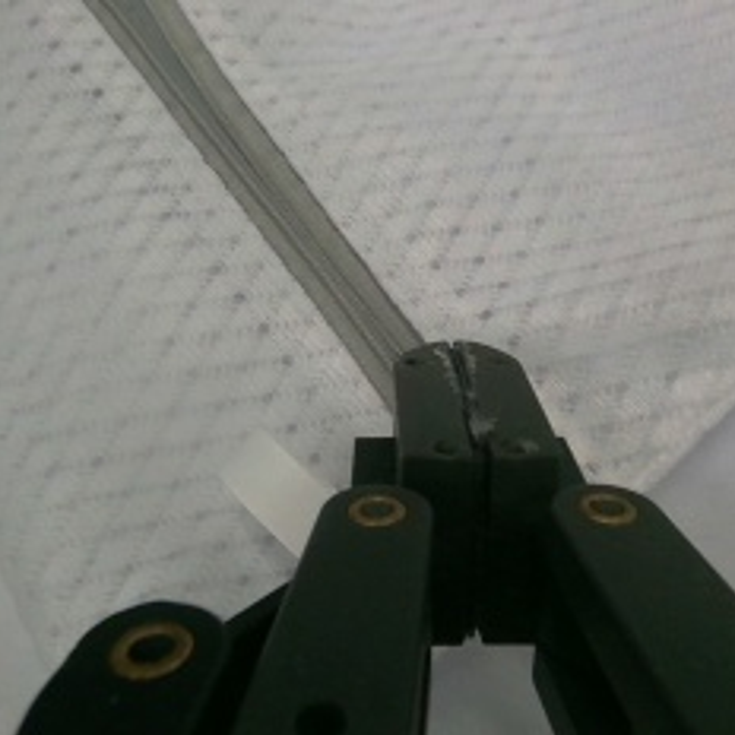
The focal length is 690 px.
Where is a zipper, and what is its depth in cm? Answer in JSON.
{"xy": [248, 175], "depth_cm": 13.2}
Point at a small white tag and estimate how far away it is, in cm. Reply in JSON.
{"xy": [270, 483], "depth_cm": 9.3}
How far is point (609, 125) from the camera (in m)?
0.131
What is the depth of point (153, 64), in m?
0.135
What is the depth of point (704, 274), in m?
0.117
